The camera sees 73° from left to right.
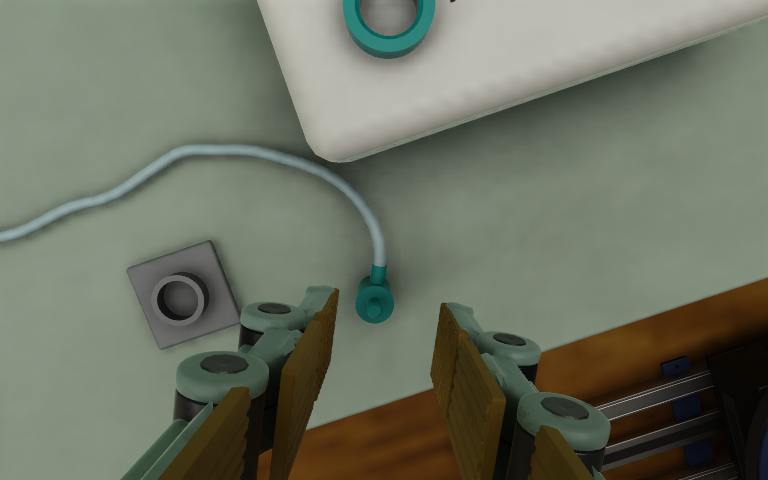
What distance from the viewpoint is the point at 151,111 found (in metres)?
0.279

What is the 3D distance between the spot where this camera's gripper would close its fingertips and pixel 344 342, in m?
0.108

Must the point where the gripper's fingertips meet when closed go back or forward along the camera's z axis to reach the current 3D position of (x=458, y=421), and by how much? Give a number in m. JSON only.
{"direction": "back", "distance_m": 0.036}

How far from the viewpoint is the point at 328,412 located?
0.305 meters

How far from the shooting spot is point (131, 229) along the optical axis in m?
0.287

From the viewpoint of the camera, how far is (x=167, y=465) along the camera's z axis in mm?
83

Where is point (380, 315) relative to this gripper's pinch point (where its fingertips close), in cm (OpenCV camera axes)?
(-0.2, -0.5, 6.2)

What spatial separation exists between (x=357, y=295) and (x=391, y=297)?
0.058ft

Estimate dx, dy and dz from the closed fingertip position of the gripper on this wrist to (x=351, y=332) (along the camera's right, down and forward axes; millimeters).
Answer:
(-19, 11, 103)

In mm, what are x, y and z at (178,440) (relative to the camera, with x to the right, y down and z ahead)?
(-36, 35, 91)

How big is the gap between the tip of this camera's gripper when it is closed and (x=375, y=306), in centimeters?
6.1

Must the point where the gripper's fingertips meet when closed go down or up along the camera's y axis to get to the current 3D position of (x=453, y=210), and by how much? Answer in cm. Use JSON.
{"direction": "up", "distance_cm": 5.8}

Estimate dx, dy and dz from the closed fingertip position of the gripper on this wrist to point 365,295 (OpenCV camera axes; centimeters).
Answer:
(-1.0, -1.3, 7.2)

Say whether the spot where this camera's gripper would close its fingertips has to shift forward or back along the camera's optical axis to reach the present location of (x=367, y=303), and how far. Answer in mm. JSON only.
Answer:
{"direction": "forward", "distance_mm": 69}

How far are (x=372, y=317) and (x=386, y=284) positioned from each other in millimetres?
27

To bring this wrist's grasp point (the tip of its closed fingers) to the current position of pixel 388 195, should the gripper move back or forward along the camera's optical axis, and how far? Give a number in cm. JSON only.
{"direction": "forward", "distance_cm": 9.3}

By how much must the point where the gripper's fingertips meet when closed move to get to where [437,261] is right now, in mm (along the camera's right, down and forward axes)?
(30, -30, 99)

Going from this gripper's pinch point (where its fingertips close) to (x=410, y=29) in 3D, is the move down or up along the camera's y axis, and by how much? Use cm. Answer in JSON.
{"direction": "up", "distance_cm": 11.5}

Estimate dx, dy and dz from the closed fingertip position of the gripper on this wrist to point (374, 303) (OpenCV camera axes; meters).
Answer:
(-0.005, -0.011, 0.061)

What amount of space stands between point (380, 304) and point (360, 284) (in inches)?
1.21
